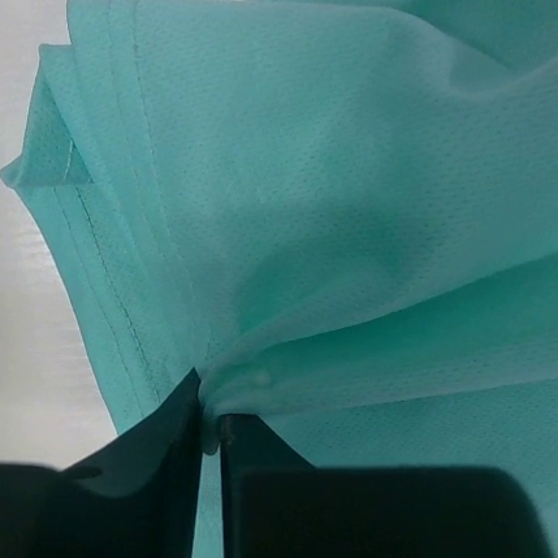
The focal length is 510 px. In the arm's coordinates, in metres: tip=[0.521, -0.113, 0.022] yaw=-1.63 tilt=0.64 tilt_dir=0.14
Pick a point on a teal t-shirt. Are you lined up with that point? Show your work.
Teal t-shirt: pixel (401, 195)
Where the gripper would land if it went straight down: (213, 369)
Gap right in the picture ≈ 0.047 m
Gap up in the picture ≈ 0.052 m
Picture right, in the arm's axes = (cos(yaw), sin(yaw)) = (cos(-1.63), sin(-1.63)) = (-0.059, -0.998)
Picture up, in the arm's axes = (-sin(yaw), cos(yaw)) = (0.998, -0.059)
Move = gap right · picture right + gap up · picture up = 0.047 · (-0.059, -0.998) + 0.052 · (0.998, -0.059) = (0.049, -0.050) m
Target = tip + move = (0.521, -0.113) + (0.049, -0.050) = (0.570, -0.163) m
Distance to move = √(0.049² + (-0.050)²) = 0.070 m
Lined up (within 0.02 m)? 0.070 ≥ 0.02, so no
